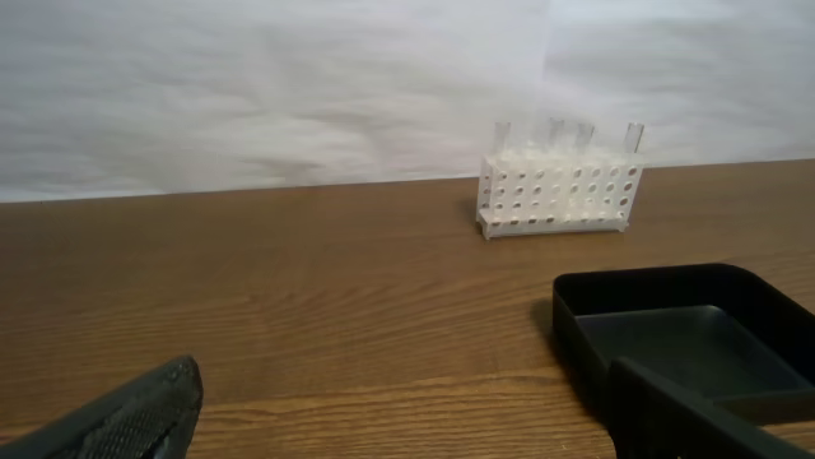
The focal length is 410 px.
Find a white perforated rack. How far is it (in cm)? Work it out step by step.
Pixel: (558, 186)
Endpoints: (479, 181), (641, 172)
Span in pixels = sqrt((641 - 479)**2 + (181 - 172)**2) = 162 px
Real span ~ 18.3 cm
Depth = focal length * real span / span in pixels = 410 * 18.3 / 162 = 46.3 cm
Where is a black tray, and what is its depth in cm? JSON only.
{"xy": [694, 319], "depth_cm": 36.7}
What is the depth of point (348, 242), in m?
0.49
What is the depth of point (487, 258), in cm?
45.8
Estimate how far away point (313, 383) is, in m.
0.31
